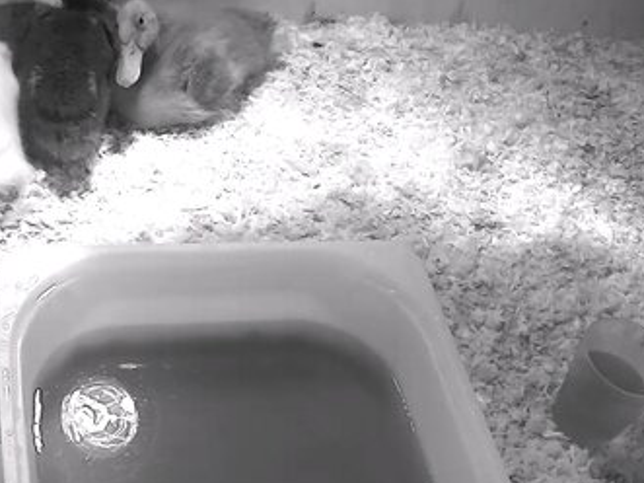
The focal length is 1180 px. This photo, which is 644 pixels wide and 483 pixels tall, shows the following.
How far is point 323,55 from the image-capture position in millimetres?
2035

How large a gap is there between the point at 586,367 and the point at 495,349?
184mm

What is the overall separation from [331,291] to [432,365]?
179mm

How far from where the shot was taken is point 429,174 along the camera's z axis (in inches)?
73.7

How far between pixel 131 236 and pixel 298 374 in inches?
12.5

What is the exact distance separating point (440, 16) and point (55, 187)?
82cm

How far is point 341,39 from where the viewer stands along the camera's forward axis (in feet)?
6.81

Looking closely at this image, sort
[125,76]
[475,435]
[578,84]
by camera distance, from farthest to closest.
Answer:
1. [578,84]
2. [125,76]
3. [475,435]

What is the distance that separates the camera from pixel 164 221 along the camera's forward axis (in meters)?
1.70

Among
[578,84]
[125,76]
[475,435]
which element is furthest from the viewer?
[578,84]

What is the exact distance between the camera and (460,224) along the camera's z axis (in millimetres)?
1796

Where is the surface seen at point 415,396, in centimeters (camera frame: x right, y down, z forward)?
(12, 20, 153)

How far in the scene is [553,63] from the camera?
2.16m

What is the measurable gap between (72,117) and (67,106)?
2cm

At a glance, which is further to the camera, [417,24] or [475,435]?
[417,24]

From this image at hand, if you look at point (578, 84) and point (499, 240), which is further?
point (578, 84)

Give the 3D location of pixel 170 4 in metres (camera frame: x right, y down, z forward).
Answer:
(-0.24, -0.38, 1.94)

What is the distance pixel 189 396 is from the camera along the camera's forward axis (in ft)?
4.95

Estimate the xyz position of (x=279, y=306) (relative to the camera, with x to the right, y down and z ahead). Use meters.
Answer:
(-0.06, 0.09, 1.59)

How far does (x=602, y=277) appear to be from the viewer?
1.77 meters

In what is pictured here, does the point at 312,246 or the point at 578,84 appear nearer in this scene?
the point at 312,246

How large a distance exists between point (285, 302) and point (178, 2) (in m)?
0.63

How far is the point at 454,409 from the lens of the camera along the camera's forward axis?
147 cm
